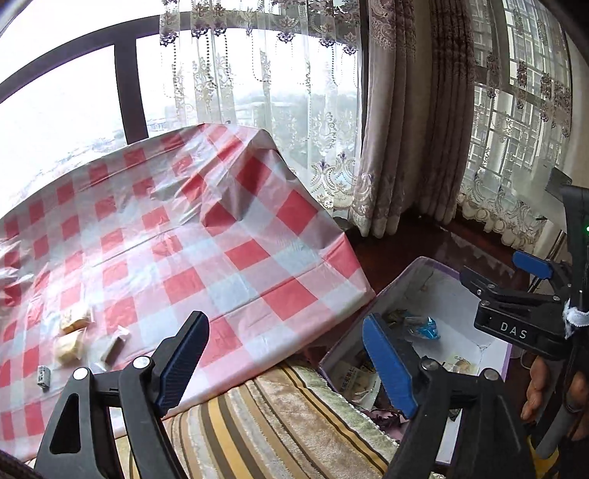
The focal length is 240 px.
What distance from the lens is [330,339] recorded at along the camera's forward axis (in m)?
0.284

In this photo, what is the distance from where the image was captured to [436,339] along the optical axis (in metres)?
0.378

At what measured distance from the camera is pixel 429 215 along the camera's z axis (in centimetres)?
156.2

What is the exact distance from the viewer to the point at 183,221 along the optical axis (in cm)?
44.8

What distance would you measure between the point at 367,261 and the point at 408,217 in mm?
645

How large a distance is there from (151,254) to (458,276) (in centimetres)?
57.0

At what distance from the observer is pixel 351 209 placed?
1320 millimetres

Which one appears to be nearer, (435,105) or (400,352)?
(400,352)

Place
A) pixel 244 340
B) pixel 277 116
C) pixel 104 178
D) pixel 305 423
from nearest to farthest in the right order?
pixel 305 423 < pixel 244 340 < pixel 104 178 < pixel 277 116

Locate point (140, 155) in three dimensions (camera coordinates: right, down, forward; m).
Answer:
(-0.404, -0.229, 0.509)

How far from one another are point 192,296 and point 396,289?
0.332m

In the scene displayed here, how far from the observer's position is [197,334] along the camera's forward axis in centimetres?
9.0

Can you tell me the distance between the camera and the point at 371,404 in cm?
26.8

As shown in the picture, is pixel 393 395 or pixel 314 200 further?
pixel 314 200

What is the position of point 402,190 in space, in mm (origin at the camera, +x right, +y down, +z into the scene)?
(567, -263, 1143)

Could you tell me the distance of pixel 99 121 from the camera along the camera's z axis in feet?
1.722

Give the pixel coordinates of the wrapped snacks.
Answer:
(71, 342)

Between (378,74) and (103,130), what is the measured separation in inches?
42.96
